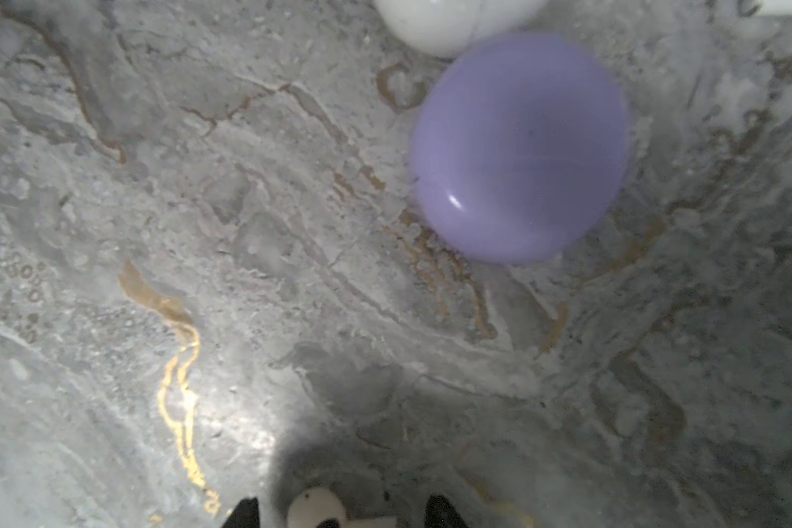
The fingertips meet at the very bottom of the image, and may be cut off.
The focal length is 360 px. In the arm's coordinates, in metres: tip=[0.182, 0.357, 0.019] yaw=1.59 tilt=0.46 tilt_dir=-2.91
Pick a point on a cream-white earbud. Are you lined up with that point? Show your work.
Cream-white earbud: pixel (325, 527)
Spot straight below the gripper: (341, 506)
Gap right in the image ~ -0.004 m
Gap up in the image ~ -0.005 m
Image right, in the arm's axes = (cos(yaw), sin(yaw)) = (cos(1.59), sin(1.59)) = (-0.019, 1.000)
Image up, in the arm's axes = (-sin(yaw), cos(yaw)) = (-1.000, -0.019)
Move = gap right * image right + gap up * image up = -0.004 * (-0.019, 1.000) + (-0.005) * (-1.000, -0.019) = (0.005, -0.004) m
New position = tip + move = (0.182, 0.357) + (0.005, -0.004) = (0.187, 0.353) m
Distance to move = sqrt(0.005**2 + (-0.004)**2) = 0.006 m
Lined up (within 0.02 m)? 0.006 < 0.02, so yes
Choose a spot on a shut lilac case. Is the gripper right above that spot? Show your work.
Shut lilac case: pixel (521, 151)
Spot straight below the gripper: (341, 506)
Gap right in the image ~ 0.042 m
Gap up in the image ~ 0.084 m
Image right, in the arm's axes = (cos(yaw), sin(yaw)) = (cos(1.59), sin(1.59)) = (-0.019, 1.000)
Image up, in the arm's axes = (-sin(yaw), cos(yaw)) = (-1.000, -0.019)
Move = gap right * image right + gap up * image up = 0.042 * (-0.019, 1.000) + 0.084 * (-1.000, -0.019) = (-0.085, 0.040) m
New position = tip + move = (0.182, 0.357) + (-0.085, 0.040) = (0.097, 0.397) m
Distance to move = sqrt((-0.085)**2 + 0.040**2) = 0.094 m
Lined up (within 0.02 m)? 0.094 >= 0.02, so no
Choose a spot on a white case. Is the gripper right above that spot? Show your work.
White case: pixel (448, 22)
Spot straight below the gripper: (341, 506)
Gap right in the image ~ 0.026 m
Gap up in the image ~ 0.113 m
Image right, in the arm's axes = (cos(yaw), sin(yaw)) = (cos(1.59), sin(1.59)) = (-0.019, 1.000)
Image up, in the arm's axes = (-sin(yaw), cos(yaw)) = (-1.000, -0.019)
Move = gap right * image right + gap up * image up = 0.026 * (-0.019, 1.000) + 0.113 * (-1.000, -0.019) = (-0.113, 0.024) m
New position = tip + move = (0.182, 0.357) + (-0.113, 0.024) = (0.069, 0.381) m
Distance to move = sqrt((-0.113)**2 + 0.024**2) = 0.116 m
Lined up (within 0.02 m)? 0.116 >= 0.02, so no
